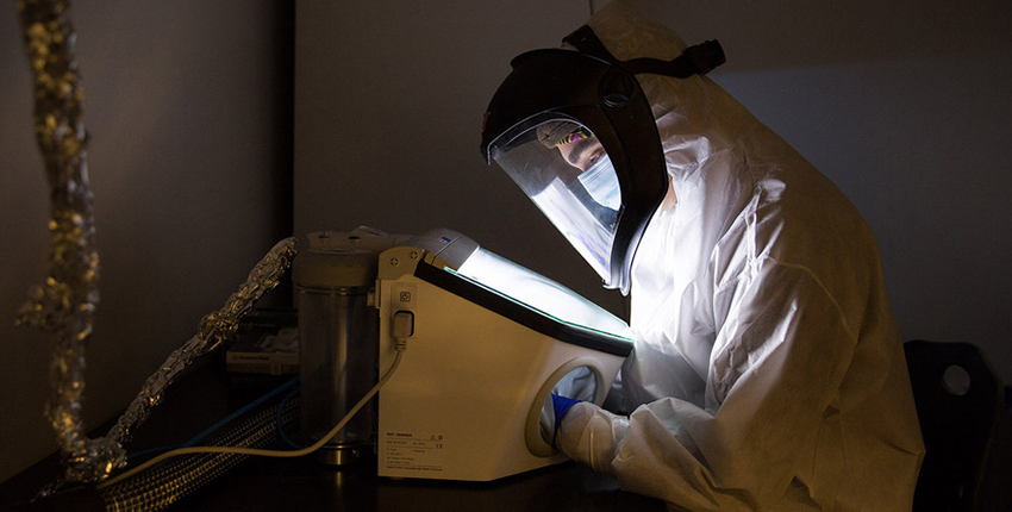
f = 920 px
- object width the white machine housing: 29.3 centimetres
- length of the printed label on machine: 6.8 centimetres
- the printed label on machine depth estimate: 103.7 centimetres
